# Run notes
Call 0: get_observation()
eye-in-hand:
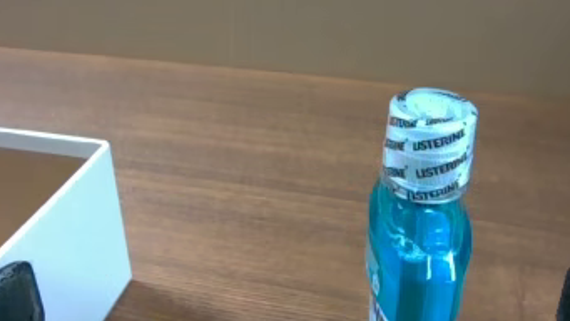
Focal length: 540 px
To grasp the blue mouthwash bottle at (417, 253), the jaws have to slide right.
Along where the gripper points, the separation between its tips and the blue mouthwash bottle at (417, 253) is 7.3 cm.
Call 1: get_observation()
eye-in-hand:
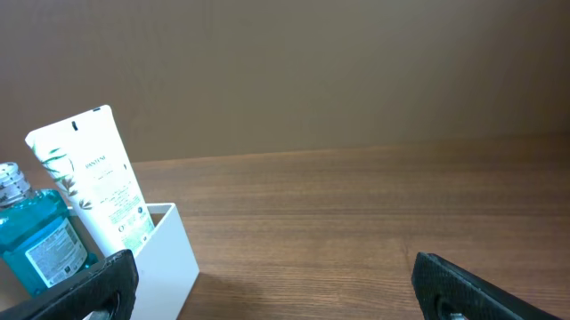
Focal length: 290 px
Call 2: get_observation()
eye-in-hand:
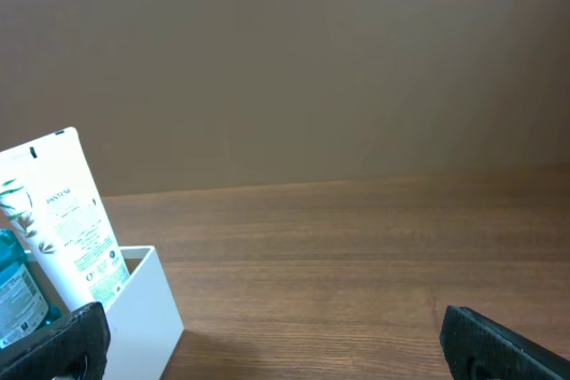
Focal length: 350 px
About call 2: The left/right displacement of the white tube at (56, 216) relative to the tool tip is 16.3 cm left.
